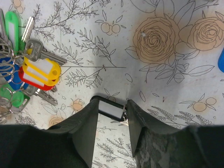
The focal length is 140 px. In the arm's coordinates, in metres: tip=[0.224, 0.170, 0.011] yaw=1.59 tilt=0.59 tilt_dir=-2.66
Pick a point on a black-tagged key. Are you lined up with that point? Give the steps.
Black-tagged key: at (110, 110)
Going straight down, the gripper lands at: (113, 100)
Error right in the image: about -0.003 m
Error up in the image: about -0.012 m
Image right, in the arm's axes = (cos(yaw), sin(yaw)) = (cos(1.59), sin(1.59)) = (-0.019, 1.000)
Image up, in the arm's axes = (-sin(yaw), cos(yaw)) = (-1.000, -0.019)
Move = error right * image right + error up * image up = -0.003 * (-0.019, 1.000) + (-0.012) * (-1.000, -0.019) = (0.012, -0.003) m
Goal = tip + move = (0.224, 0.170) + (0.012, -0.003) = (0.236, 0.167) m
Length of the move = sqrt(0.012^2 + (-0.003)^2) = 0.012 m
Lined up (within 0.02 m)? 0.012 < 0.02, so yes
